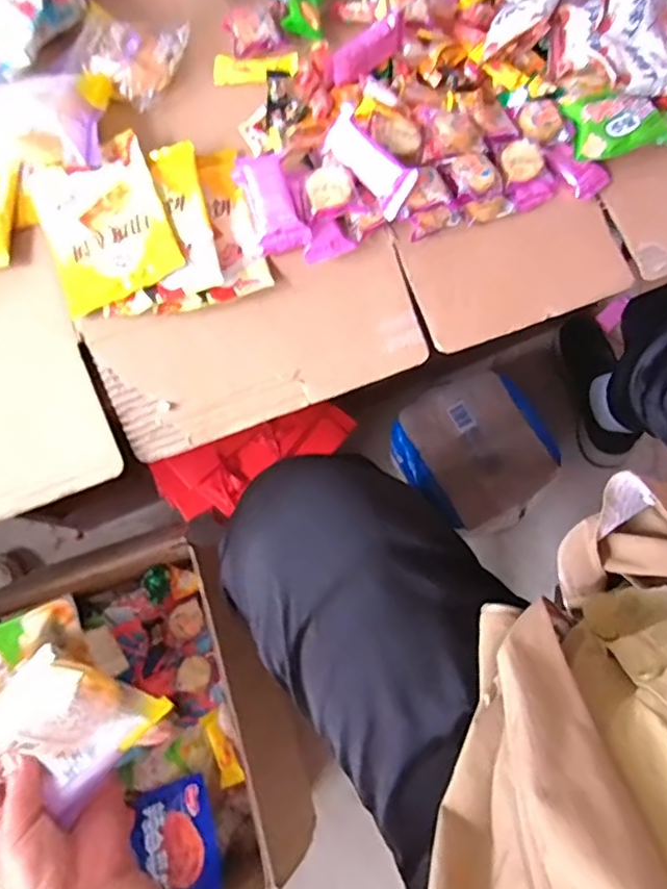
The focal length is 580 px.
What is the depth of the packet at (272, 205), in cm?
51.6
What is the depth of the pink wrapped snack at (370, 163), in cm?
51.9
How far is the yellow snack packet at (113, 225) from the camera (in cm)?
50.7
